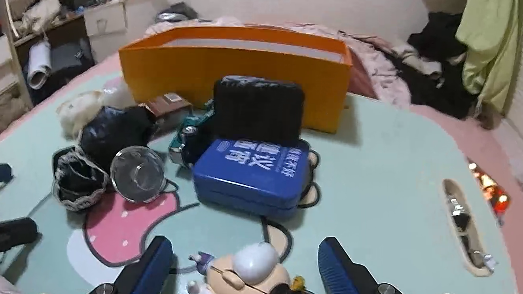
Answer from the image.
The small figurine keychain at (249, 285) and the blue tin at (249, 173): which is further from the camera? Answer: blue tin
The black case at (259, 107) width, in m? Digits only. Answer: 0.056
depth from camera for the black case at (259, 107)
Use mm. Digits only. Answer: 145
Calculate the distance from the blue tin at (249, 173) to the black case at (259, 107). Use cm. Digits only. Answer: 4.3
